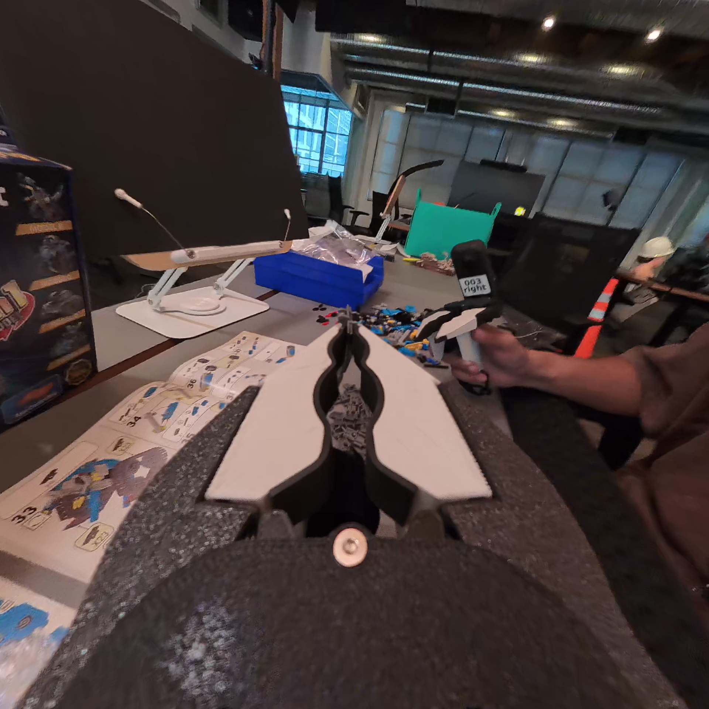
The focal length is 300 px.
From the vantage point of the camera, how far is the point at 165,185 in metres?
0.382

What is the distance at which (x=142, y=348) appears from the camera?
42.4cm

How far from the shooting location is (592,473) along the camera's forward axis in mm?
333

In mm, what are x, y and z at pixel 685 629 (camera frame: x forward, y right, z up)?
(210, 234, -194)

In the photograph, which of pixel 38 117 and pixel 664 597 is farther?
pixel 38 117

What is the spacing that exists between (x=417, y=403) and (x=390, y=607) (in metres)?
0.051

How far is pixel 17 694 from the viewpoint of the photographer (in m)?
0.126

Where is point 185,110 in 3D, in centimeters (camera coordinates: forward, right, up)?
(40.6, -23.1, 33.3)

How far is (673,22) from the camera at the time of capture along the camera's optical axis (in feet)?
8.028

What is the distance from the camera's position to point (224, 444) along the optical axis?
75 mm

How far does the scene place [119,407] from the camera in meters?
0.301

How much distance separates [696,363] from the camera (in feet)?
1.298

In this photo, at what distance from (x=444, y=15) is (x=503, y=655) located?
5912 millimetres

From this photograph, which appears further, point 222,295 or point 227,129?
point 222,295

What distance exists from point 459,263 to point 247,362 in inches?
13.18

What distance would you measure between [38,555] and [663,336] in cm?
400.8

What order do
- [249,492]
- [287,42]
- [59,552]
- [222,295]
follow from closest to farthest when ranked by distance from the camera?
[249,492] → [59,552] → [222,295] → [287,42]
